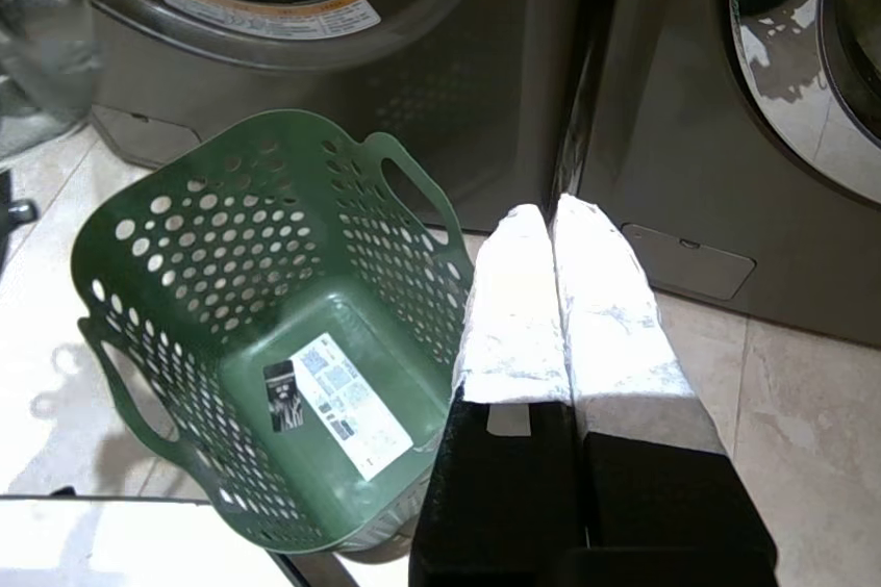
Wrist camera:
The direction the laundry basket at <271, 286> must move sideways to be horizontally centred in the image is right.
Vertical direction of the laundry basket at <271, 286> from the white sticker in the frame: up
